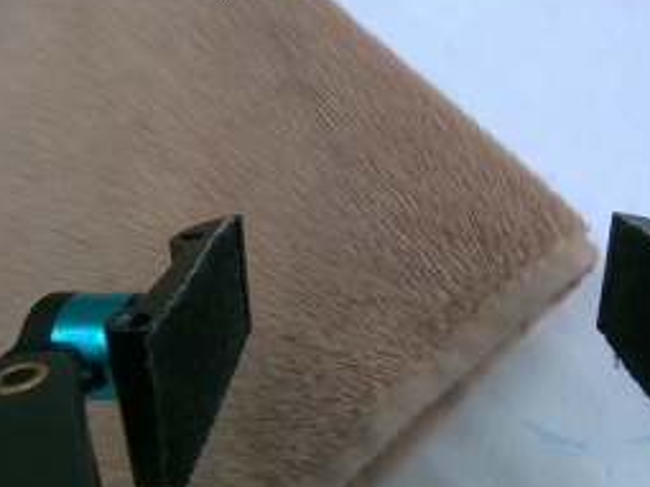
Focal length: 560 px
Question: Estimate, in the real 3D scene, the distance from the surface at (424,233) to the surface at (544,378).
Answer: I'd say 0.045 metres.

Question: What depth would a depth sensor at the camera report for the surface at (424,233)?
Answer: Approximately 0.120 metres.

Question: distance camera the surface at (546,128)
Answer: 0.156 metres.

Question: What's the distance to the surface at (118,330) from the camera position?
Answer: It's roughly 0.070 metres from the lens.

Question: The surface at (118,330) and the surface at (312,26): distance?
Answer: It's about 0.122 metres.

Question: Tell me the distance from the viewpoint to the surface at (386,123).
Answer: The surface at (386,123) sits about 0.140 metres away.

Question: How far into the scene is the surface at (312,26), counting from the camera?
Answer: I'd estimate 0.163 metres.

